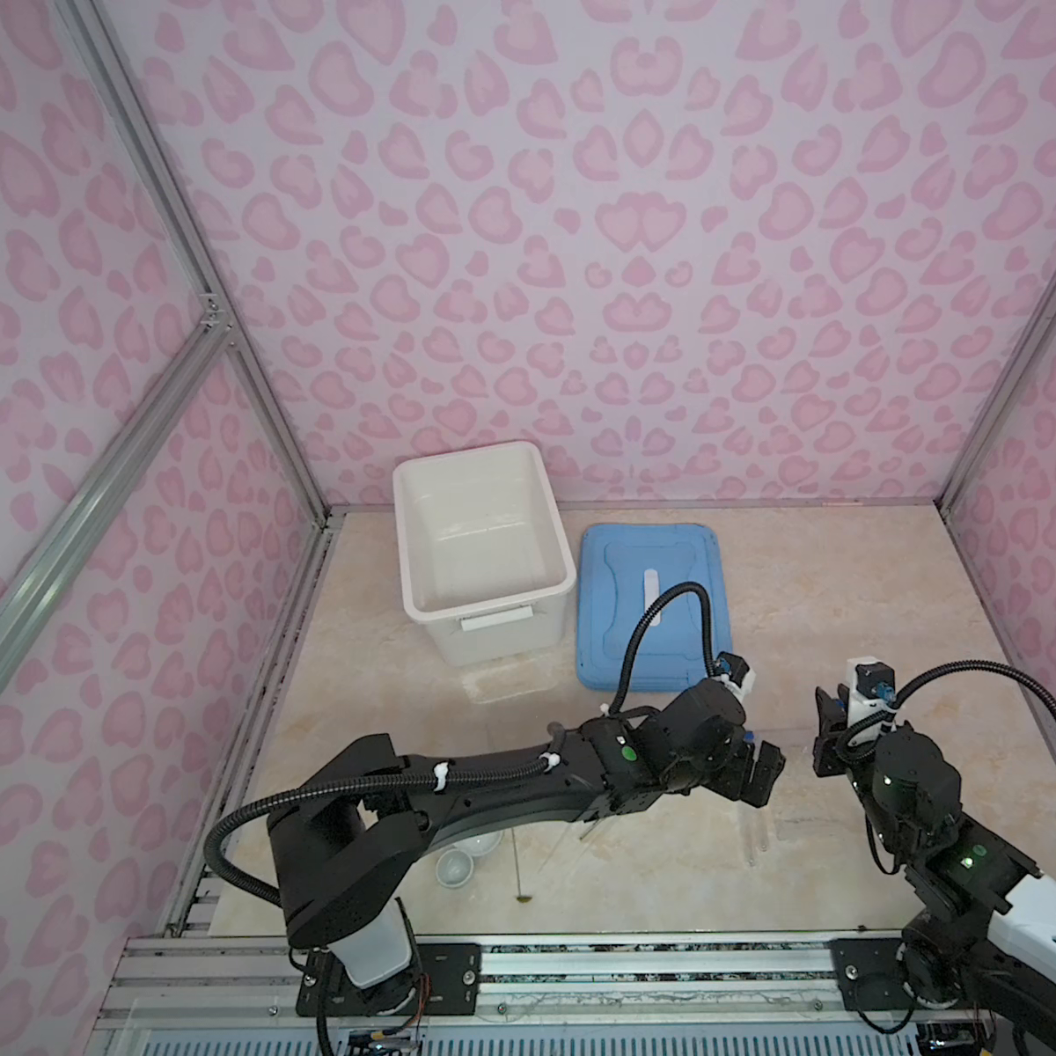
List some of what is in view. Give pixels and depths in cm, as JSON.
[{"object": "small white ceramic dish", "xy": [455, 868], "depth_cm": 82.2}, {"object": "white plastic storage bin", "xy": [484, 558], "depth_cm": 115.4}]
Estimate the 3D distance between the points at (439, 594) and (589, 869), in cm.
49.9
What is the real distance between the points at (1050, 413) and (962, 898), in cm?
76.5
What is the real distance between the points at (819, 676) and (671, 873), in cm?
37.8
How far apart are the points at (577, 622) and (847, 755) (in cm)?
48.6
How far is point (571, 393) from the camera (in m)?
1.08
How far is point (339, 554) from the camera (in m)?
1.19
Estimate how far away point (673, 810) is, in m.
0.88
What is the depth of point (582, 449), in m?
1.18
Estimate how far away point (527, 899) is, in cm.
80.2
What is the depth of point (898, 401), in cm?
109.9
